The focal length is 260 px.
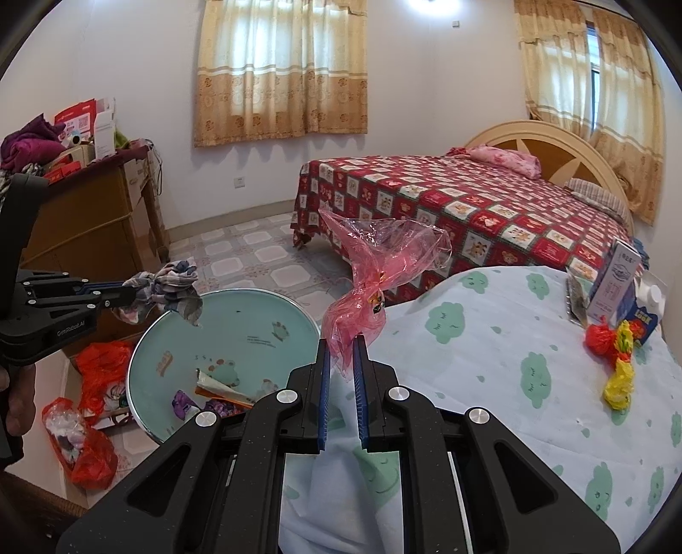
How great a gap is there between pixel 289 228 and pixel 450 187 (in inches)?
54.29

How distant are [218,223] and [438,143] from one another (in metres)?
2.48

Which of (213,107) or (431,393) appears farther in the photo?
(213,107)

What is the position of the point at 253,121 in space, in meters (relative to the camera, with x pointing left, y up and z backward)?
(0.630, 1.186, -1.642)

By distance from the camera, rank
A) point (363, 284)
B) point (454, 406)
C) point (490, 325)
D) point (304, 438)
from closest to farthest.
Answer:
point (304, 438) < point (363, 284) < point (454, 406) < point (490, 325)

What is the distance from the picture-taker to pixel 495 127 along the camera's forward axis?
1.92 metres

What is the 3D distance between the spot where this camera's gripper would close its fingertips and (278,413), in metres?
0.06

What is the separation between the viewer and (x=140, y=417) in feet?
0.53

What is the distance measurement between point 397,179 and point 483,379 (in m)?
0.84

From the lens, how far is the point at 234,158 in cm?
178.2

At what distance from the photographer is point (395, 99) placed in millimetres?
2188

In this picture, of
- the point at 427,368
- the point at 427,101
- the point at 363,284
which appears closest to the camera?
the point at 363,284

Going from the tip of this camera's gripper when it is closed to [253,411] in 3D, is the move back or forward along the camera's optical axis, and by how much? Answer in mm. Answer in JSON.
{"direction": "back", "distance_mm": 61}

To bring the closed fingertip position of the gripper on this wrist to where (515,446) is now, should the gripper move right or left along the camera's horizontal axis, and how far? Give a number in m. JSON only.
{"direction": "right", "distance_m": 0.047}

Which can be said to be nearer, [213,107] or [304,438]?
[304,438]

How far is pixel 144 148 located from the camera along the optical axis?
101.4 cm

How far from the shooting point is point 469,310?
0.28 meters

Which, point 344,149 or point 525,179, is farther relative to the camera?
point 344,149

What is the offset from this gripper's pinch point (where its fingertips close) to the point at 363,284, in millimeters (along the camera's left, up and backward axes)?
(-14, 34, -22)

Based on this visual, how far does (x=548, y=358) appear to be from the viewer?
0.711 feet

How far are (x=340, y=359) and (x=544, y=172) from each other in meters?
2.63

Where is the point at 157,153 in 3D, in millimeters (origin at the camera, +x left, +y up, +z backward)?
(1292, 910, -1405)

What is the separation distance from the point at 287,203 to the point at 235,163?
613 millimetres

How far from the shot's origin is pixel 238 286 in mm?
1347

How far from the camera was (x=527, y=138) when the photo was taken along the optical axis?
5.556ft

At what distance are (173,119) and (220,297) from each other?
1.86 metres

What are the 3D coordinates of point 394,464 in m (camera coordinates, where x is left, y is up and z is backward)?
(-0.036, -0.118, -0.136)
